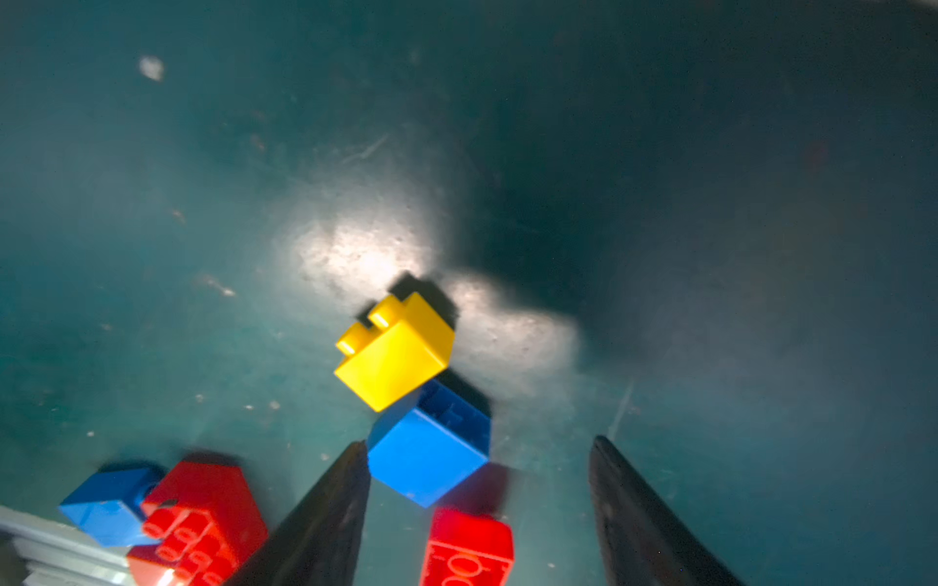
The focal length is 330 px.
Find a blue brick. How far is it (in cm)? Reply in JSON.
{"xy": [428, 438], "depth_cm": 10.9}
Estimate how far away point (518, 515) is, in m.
0.147
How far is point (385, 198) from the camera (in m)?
0.095
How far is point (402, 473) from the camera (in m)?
0.117
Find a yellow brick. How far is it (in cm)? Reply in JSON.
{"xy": [395, 352], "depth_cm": 9.8}
